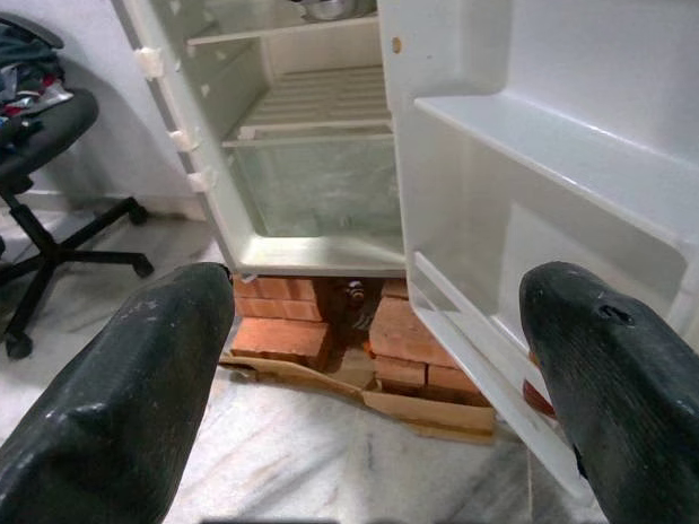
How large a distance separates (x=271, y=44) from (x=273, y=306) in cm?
54.4

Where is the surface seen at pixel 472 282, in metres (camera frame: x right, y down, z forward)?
(0.164, 0.028, 0.618)

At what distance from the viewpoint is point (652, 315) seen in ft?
0.229

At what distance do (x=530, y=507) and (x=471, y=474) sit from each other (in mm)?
102

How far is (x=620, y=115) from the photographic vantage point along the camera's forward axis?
340 millimetres

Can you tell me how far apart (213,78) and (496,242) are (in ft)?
1.871

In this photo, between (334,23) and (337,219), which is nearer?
(334,23)

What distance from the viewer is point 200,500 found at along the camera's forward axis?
834mm

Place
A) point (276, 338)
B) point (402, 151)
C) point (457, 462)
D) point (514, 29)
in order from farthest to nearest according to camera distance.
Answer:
point (276, 338), point (457, 462), point (402, 151), point (514, 29)

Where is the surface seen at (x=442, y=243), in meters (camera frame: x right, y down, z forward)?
(0.120, -0.024, 0.600)

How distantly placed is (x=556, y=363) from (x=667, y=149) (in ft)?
1.001

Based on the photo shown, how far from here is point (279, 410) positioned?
0.940 meters

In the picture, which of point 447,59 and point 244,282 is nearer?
point 447,59

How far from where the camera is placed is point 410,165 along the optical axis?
0.540 metres

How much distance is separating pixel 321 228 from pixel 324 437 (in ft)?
1.336

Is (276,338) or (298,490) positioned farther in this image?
(276,338)

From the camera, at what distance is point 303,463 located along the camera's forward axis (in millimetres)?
856

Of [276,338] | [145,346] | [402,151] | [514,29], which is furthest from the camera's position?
[276,338]

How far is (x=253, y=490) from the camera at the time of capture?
833mm

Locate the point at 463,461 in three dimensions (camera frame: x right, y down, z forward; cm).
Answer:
(20.2, 35.4, 81.8)

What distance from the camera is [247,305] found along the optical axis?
1.017 meters

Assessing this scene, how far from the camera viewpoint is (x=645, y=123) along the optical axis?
32.4 centimetres

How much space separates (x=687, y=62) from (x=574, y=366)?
0.985 ft
